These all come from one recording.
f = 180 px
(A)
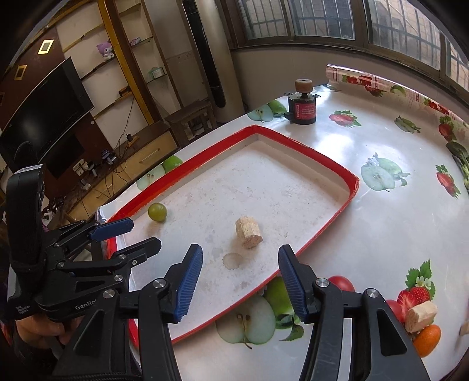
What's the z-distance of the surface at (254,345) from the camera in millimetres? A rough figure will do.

Roughly 127 millimeters from the viewpoint.

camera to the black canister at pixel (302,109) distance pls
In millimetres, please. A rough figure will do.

302 millimeters, roughly.

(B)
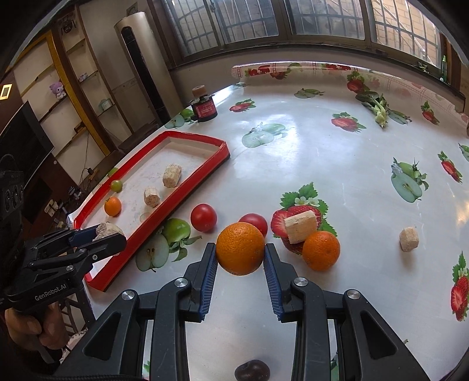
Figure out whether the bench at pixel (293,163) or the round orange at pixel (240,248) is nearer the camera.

The round orange.

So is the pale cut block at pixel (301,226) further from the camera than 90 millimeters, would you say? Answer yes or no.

Yes

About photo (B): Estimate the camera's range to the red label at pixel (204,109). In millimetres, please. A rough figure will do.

Approximately 401 millimeters.

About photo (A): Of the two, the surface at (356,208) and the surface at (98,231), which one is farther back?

The surface at (356,208) sits farther back.

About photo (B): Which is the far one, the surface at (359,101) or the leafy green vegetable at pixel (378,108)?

The surface at (359,101), I'd say.

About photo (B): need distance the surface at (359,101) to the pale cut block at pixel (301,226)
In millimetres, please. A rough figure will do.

Roughly 446 millimeters in a straight line.

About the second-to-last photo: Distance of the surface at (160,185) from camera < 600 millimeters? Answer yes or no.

Yes

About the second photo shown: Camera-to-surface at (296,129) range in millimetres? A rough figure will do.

Depth: 308 millimeters.

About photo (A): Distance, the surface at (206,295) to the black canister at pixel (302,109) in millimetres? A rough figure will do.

~345 millimeters

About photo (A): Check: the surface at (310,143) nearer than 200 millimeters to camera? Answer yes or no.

No

